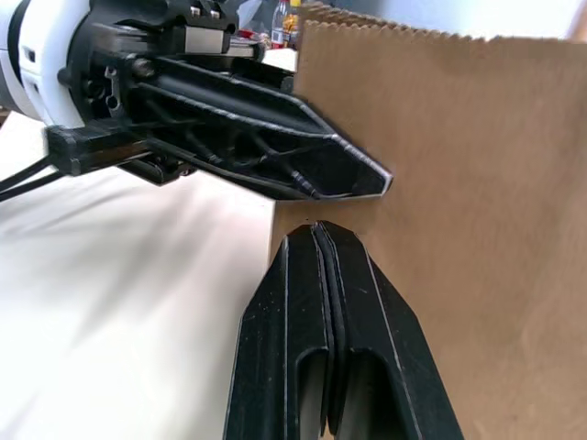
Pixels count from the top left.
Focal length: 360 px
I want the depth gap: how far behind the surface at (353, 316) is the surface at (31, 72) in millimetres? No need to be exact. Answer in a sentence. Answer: The surface at (31, 72) sits 62 mm further back.
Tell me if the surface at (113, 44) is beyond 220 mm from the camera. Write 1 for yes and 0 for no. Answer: 0
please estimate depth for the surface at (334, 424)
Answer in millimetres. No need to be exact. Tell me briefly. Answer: Estimated at 62 mm.
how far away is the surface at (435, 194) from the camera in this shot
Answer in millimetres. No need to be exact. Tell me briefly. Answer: 91 mm from the camera.
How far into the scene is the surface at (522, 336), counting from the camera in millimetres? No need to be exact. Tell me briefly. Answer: Close to 95 mm.
